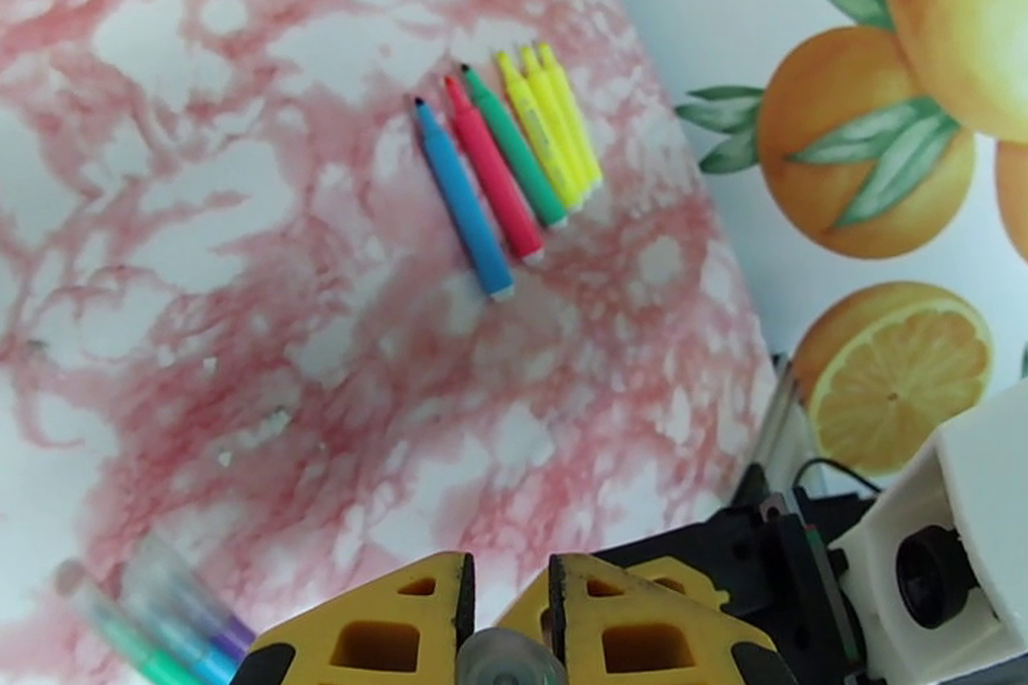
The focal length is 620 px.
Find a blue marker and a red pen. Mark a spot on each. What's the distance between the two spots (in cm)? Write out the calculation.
Blue marker: at (495, 278), depth ≈ 34.2 cm
Red pen: at (495, 177), depth ≈ 36.0 cm
Gap in the image plane ≈ 5.9 cm
Depth gap = 36.0 - 34.2 = 1.8 cm
Distance = √(gap in the image plane² + depth gap²) = √(5.9² + 1.8²) = 6.2 cm
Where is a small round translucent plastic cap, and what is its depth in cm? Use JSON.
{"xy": [507, 669], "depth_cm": 6.1}
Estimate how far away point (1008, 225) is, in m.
0.51
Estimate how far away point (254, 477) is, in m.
0.22
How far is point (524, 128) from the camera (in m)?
0.41
